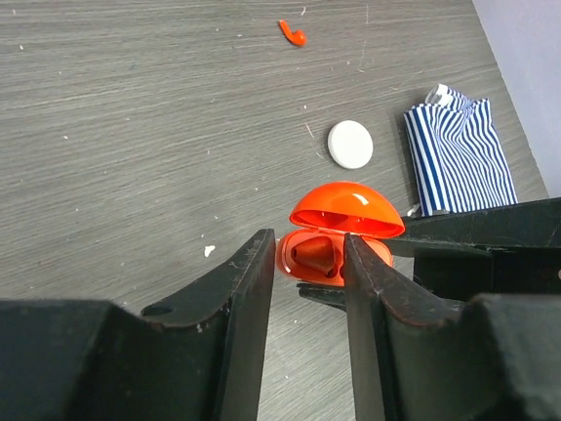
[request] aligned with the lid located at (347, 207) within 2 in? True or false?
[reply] true
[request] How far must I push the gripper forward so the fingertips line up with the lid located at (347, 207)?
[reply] Looks like 0.007 m.
